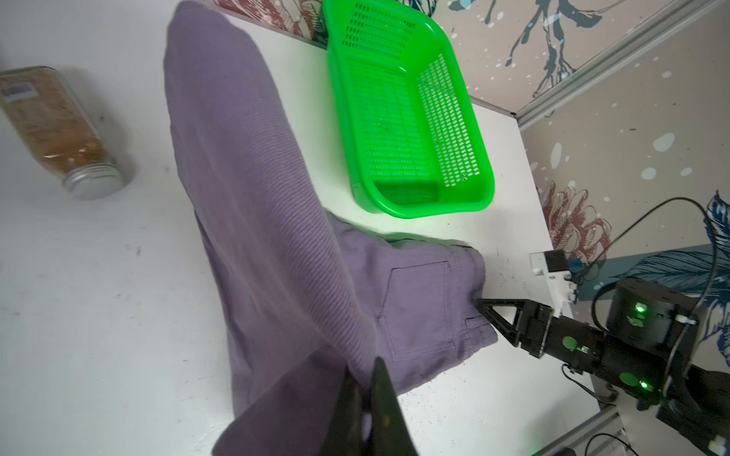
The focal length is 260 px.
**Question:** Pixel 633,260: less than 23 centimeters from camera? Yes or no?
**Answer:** no

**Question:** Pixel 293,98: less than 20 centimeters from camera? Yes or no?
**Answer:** no

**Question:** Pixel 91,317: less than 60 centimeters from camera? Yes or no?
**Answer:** yes

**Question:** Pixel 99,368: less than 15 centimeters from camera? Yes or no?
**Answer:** no

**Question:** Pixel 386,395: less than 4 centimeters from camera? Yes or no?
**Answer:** no

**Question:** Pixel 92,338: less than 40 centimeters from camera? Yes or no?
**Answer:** yes

